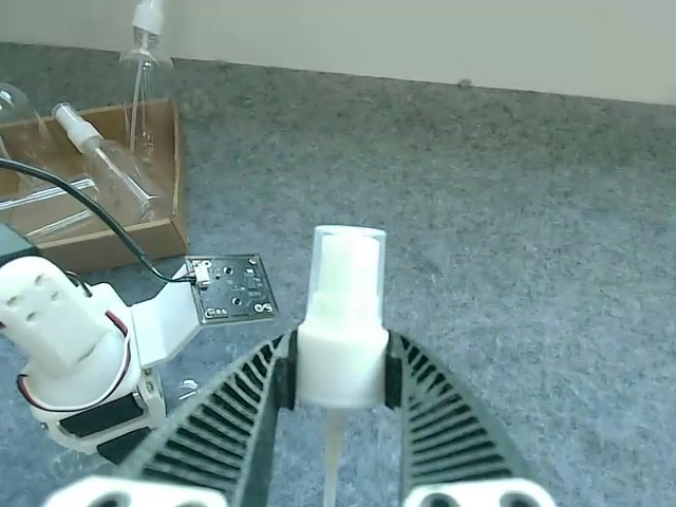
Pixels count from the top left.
Estimate the distance from the camera to the spot at (364, 19). -> ~45.3cm
Camera-wise, the spot at (225, 105) or the spot at (87, 174), which is closer? -> the spot at (87, 174)
What is the depth value of the spot at (221, 343)? -> ~33.6cm
Camera-to-spot at (482, 132) range? -> ~44.7cm
